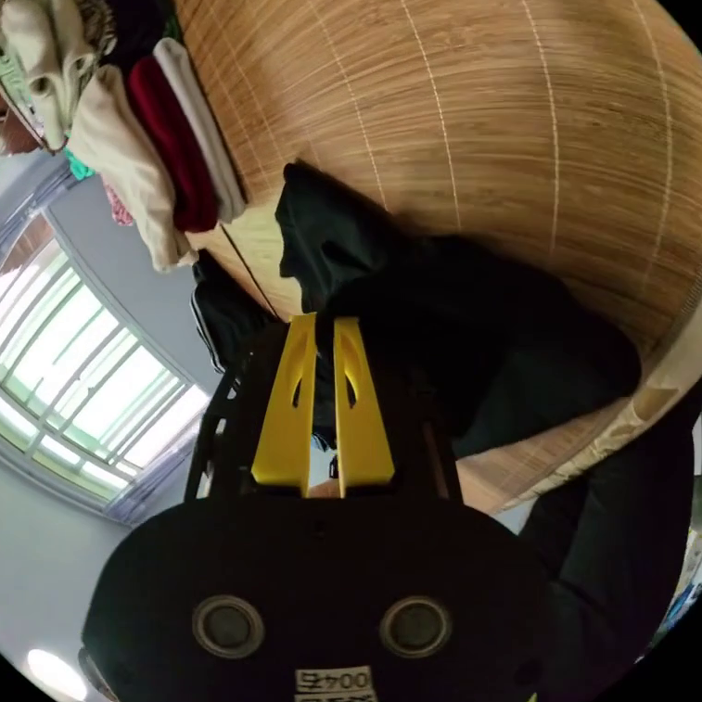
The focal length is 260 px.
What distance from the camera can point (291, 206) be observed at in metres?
0.242

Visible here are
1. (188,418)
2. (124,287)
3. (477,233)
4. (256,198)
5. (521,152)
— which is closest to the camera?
(521,152)

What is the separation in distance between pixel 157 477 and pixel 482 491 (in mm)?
3143

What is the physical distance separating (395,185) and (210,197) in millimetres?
277

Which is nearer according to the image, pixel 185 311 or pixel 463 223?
pixel 463 223

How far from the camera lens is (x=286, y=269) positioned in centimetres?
39.6

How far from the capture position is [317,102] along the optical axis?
15.3 cm

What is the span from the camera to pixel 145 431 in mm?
2137

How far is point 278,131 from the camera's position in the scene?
20.3cm

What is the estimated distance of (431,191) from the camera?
0.164 metres

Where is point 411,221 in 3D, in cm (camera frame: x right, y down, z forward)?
(5.3, -10.8, 19.8)

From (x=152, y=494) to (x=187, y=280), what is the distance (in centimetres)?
250.4

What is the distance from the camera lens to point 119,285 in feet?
4.599

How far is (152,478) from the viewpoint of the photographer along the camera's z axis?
2.169 meters

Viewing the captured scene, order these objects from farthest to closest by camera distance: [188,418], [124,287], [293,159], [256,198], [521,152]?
1. [188,418]
2. [124,287]
3. [256,198]
4. [293,159]
5. [521,152]

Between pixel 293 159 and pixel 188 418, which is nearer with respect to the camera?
pixel 293 159

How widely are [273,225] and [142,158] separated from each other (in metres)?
0.221

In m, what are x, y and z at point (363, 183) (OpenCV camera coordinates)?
(0.013, -0.147, 0.198)

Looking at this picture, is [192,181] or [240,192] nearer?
[192,181]

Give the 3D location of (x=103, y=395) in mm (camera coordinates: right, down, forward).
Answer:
(-2343, 488, 1742)

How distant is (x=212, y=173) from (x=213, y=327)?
23.52 inches

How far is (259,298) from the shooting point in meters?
0.714

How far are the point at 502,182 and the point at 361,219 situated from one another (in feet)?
0.395
